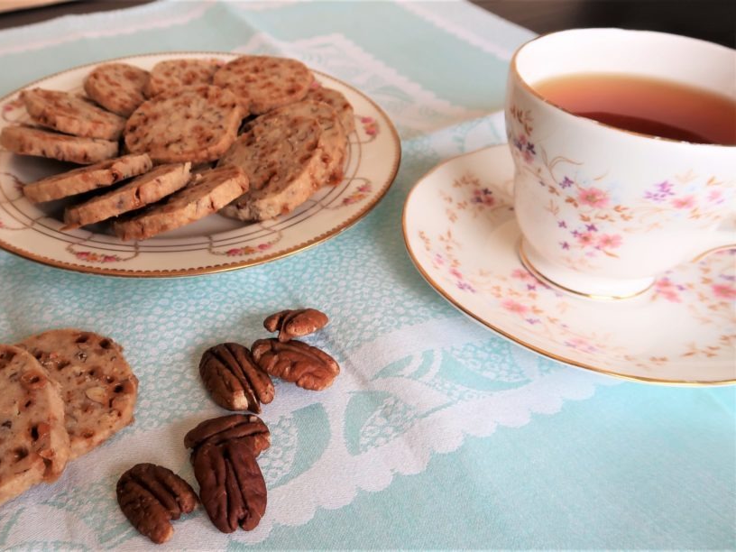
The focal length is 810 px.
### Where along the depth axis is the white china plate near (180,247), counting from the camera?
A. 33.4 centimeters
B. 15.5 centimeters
A. 33.4 centimeters

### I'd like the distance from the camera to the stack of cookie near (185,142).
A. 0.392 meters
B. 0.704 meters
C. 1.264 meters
A. 0.392 meters

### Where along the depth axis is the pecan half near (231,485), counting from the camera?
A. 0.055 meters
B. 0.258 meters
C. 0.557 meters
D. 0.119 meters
B. 0.258 meters

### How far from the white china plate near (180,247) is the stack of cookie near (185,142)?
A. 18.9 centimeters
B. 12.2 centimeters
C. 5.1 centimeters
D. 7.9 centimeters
D. 7.9 centimeters

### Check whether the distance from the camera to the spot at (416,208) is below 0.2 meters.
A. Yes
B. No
B. No

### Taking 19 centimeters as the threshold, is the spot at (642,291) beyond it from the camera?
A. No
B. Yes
B. Yes

